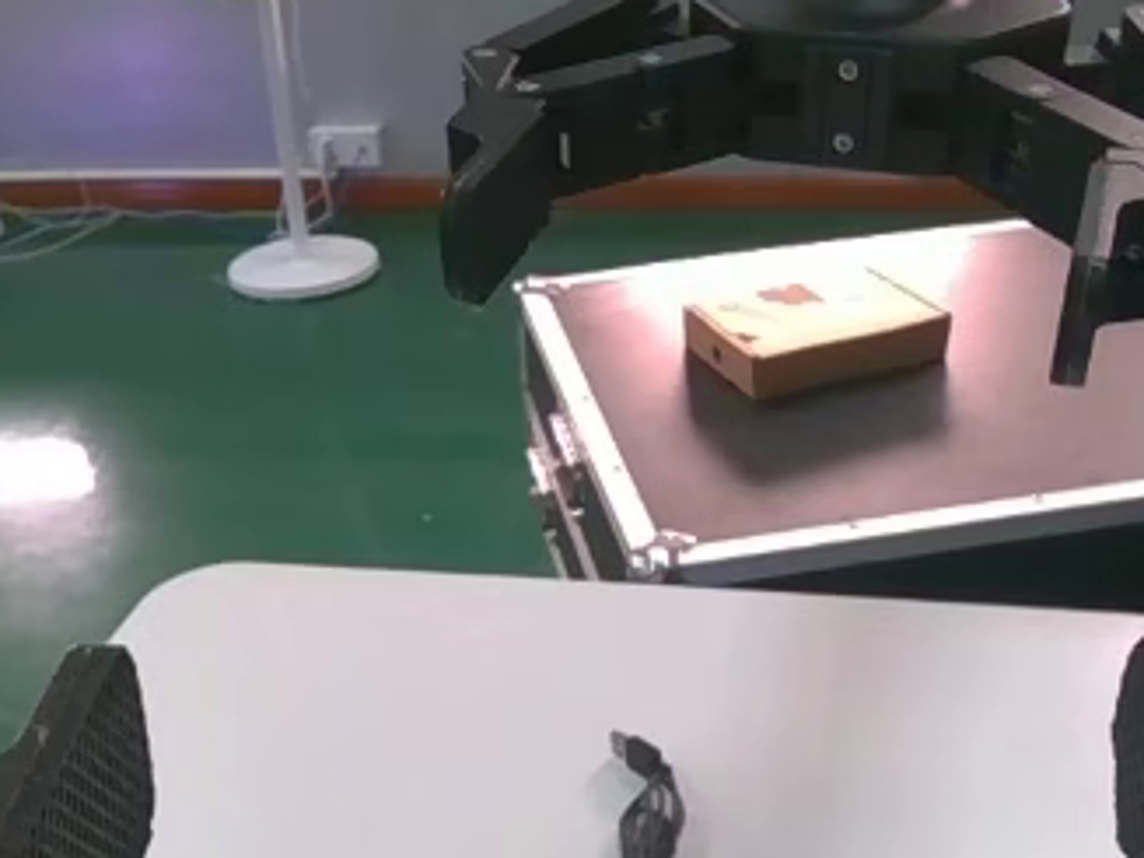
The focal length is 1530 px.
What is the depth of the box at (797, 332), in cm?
165.9
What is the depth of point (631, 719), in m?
0.742
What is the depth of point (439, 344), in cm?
325.9
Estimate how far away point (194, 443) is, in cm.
287.6
